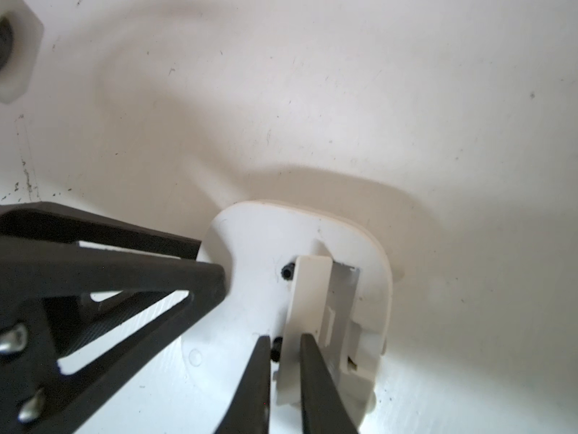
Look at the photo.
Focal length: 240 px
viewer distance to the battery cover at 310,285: 0.09 m.
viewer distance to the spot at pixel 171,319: 0.09 m.
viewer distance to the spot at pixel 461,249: 0.12 m.
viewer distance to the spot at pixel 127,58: 0.18 m.
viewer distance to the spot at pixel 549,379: 0.11 m.
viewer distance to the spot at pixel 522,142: 0.12 m.
